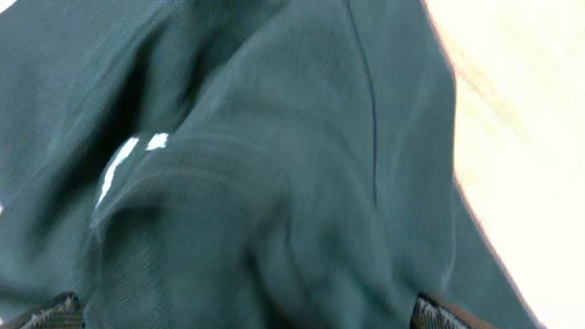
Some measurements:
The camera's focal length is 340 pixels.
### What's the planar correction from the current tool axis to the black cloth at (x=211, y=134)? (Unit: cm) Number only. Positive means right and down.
(-1.7, -2.6)

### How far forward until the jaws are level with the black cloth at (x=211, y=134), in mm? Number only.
81

